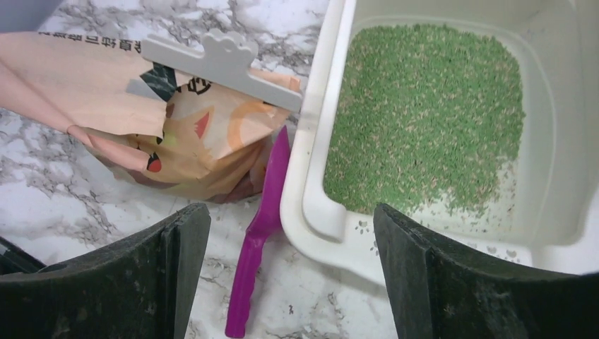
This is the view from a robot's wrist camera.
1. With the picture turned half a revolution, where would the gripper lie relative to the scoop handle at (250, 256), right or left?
left
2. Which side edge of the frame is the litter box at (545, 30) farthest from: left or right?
left
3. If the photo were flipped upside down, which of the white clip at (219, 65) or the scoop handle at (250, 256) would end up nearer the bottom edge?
the white clip
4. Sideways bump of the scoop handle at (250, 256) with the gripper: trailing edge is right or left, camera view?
right
